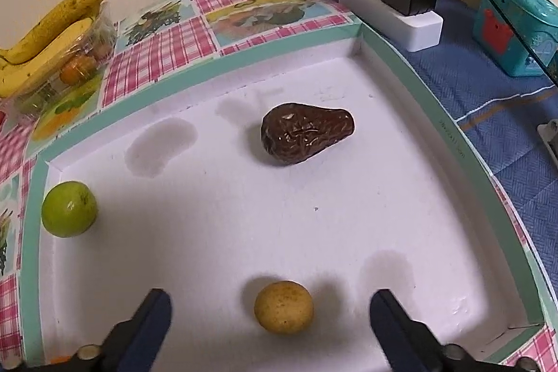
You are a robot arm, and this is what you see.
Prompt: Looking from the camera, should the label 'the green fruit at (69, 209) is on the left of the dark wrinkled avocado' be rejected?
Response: no

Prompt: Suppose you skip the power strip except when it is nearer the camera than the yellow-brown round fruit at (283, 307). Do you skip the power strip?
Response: yes

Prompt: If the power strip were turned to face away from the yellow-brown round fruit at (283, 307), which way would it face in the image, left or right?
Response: right

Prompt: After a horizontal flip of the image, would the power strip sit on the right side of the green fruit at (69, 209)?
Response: no

